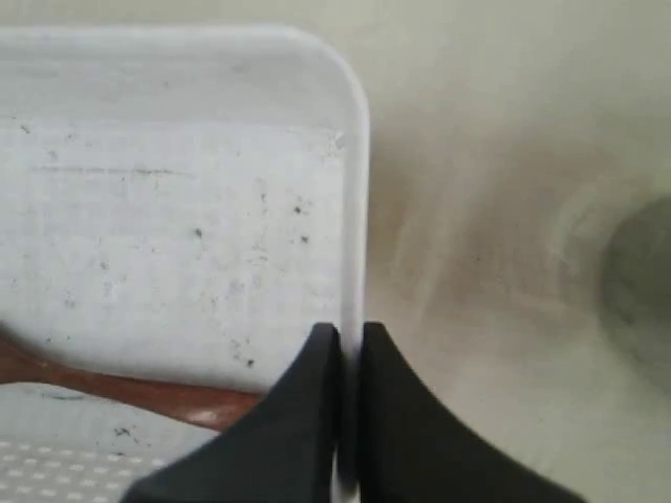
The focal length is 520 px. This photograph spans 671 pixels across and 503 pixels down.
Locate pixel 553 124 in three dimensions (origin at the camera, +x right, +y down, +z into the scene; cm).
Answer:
(7.5, -3.7, 17.9)

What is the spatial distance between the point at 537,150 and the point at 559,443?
0.345 feet

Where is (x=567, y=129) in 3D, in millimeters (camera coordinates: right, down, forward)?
(80, -35, 178)

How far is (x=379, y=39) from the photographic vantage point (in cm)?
18.2

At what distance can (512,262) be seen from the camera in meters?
0.184

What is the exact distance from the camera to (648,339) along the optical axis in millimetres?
180

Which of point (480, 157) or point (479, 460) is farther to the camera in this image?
point (480, 157)

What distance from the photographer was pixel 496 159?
18.2cm

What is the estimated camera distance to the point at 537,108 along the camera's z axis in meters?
0.179

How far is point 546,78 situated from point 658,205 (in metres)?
0.057

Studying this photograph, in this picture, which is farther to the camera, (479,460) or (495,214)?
(495,214)

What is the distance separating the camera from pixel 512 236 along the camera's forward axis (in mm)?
184

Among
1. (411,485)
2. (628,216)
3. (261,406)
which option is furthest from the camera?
(628,216)

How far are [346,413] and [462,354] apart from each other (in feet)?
0.294

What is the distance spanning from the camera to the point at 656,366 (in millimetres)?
180

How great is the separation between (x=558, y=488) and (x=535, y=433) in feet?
0.476

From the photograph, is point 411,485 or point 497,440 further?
point 497,440

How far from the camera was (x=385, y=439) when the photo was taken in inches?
2.76

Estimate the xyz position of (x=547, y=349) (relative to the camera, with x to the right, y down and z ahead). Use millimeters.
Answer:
(76, 42, 185)

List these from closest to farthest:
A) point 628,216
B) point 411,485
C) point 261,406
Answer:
point 411,485 → point 261,406 → point 628,216

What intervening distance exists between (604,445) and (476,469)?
15.4 cm

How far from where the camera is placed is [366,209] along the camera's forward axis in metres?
0.176
